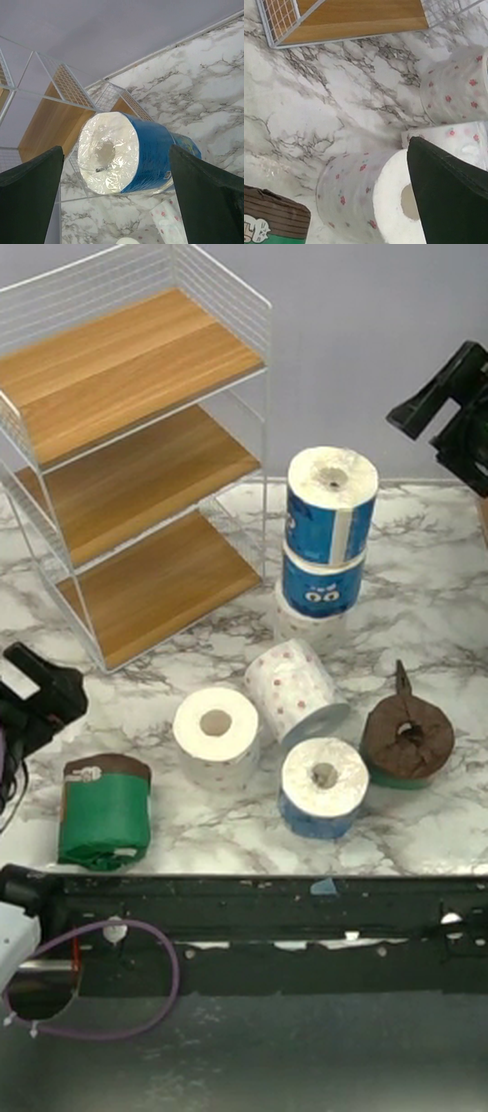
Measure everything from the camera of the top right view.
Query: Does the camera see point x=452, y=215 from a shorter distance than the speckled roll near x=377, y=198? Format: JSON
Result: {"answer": true}
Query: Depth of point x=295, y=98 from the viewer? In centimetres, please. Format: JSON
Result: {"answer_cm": 39.9}
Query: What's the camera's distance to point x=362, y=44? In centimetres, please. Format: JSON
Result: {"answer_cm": 48.0}
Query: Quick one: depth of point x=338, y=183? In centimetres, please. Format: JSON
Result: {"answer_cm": 36.6}
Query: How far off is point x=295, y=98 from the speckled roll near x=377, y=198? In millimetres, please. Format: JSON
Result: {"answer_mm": 167}
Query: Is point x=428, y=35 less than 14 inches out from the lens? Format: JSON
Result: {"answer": false}
